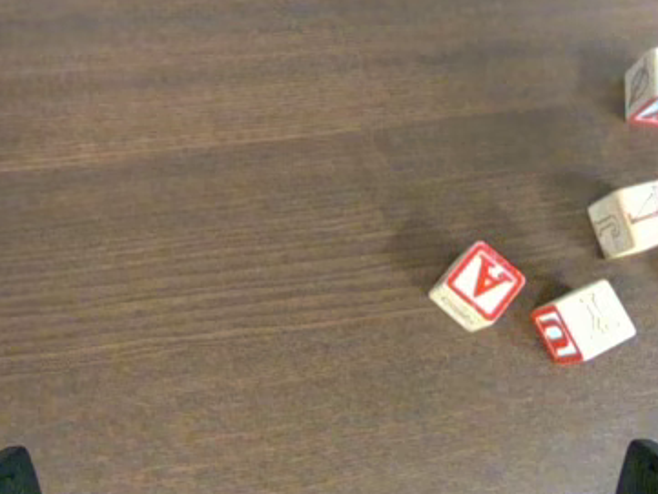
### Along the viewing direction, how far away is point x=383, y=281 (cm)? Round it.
The camera sees point x=383, y=281 at a depth of 31 cm.

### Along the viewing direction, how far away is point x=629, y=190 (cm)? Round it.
The camera sees point x=629, y=190 at a depth of 30 cm.

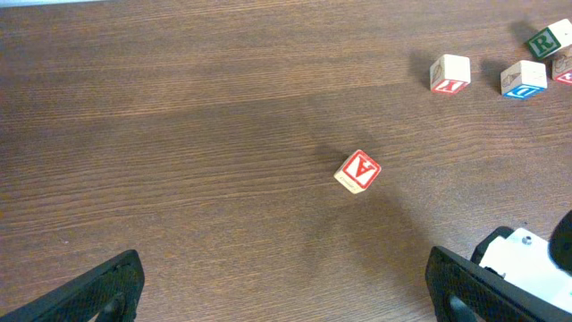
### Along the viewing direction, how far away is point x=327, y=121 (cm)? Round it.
The camera sees point x=327, y=121 at a depth of 32 cm.

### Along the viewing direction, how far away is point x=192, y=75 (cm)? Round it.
The camera sees point x=192, y=75 at a depth of 32 cm.

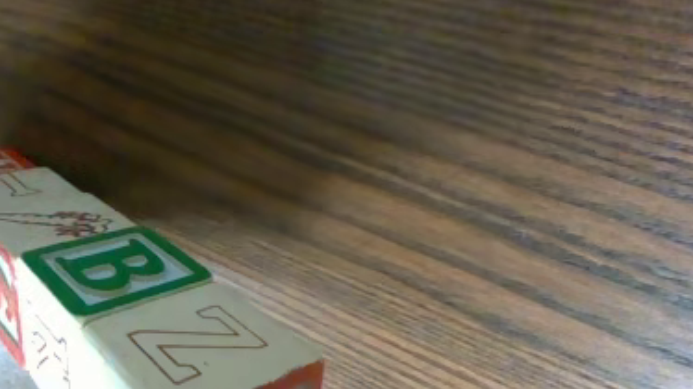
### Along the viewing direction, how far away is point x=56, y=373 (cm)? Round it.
The camera sees point x=56, y=373 at a depth of 11 cm.

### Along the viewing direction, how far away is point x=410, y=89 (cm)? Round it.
The camera sees point x=410, y=89 at a depth of 13 cm.

